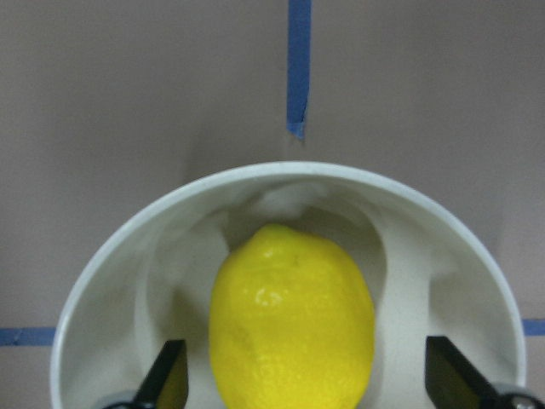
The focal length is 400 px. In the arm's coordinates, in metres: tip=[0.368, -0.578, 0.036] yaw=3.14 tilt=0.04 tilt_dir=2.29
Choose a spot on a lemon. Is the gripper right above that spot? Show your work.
Lemon: pixel (292, 323)
Spot straight below the gripper: (303, 348)
Offset right in the image ≈ -0.006 m
Offset up in the image ≈ 0.018 m
Image right, in the arm's axes = (cos(yaw), sin(yaw)) = (cos(3.14), sin(3.14)) = (-1.000, 0.002)
Image up, in the arm's axes = (-sin(yaw), cos(yaw)) = (-0.002, -1.000)
Move = offset right · image right + offset up · image up = -0.006 · (-1.000, 0.002) + 0.018 · (-0.002, -1.000) = (0.006, -0.018) m
Goal = tip + move = (0.368, -0.578) + (0.006, -0.018) = (0.374, -0.596) m
Distance to move = √(0.006² + (-0.018)²) = 0.019 m
Lined up (within 0.02 m)? 0.019 < 0.02, so yes
